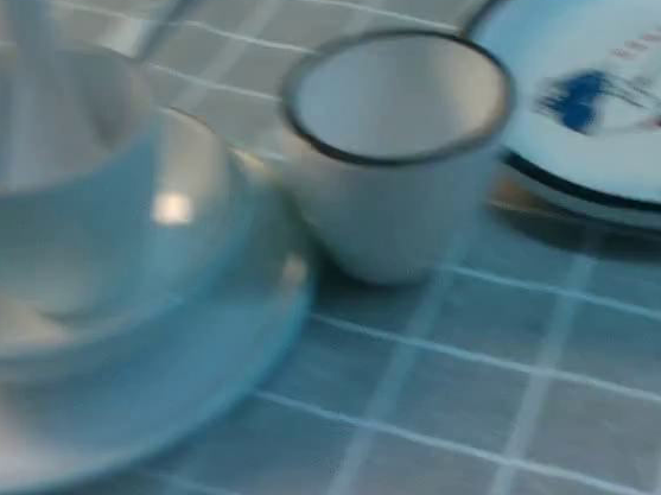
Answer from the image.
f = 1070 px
The cup near (399, 99) is roughly 0.070 metres across.
